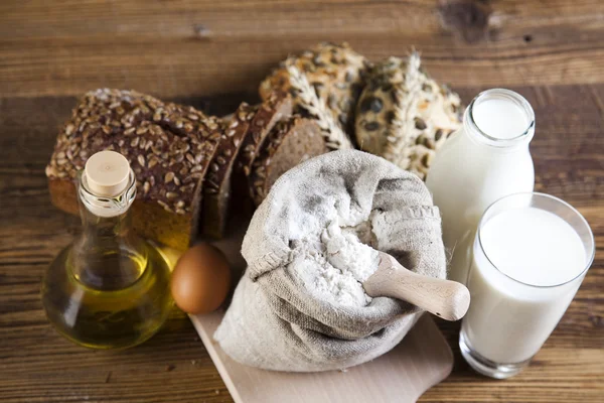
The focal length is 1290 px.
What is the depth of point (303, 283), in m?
0.955
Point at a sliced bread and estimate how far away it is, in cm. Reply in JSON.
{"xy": [149, 155], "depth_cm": 110.3}
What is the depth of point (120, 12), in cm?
132.6
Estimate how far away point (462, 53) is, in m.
1.337
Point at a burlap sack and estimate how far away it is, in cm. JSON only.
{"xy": [281, 285], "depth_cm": 96.3}
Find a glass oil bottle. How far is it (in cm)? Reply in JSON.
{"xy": [107, 266], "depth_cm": 107.0}
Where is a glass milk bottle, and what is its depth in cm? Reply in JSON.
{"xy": [480, 169], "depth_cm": 105.2}
